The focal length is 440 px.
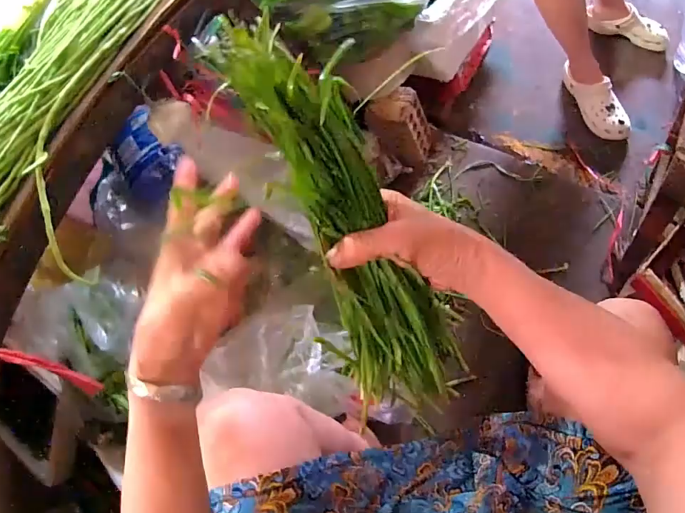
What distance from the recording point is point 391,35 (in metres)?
0.751

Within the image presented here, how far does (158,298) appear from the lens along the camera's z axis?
0.959ft

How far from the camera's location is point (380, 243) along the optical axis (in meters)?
0.318

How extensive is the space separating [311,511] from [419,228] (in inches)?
12.42

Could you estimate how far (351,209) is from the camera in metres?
0.319

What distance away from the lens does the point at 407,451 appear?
23.09 inches

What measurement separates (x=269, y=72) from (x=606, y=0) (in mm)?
1159

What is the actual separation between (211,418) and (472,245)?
1.057 feet

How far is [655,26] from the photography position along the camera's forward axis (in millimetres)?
868

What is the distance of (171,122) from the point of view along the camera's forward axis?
0.536 metres

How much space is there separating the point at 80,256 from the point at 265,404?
2.908ft

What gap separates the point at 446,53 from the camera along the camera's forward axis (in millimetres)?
889

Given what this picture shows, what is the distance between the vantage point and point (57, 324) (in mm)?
853

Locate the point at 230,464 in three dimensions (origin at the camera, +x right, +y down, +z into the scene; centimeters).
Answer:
(-11.8, 21.1, 40.6)

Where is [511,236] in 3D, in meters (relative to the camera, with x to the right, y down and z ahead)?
(0.334, -0.046, 0.827)

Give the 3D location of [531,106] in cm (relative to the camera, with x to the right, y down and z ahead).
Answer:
(48.9, -40.8, 103.5)
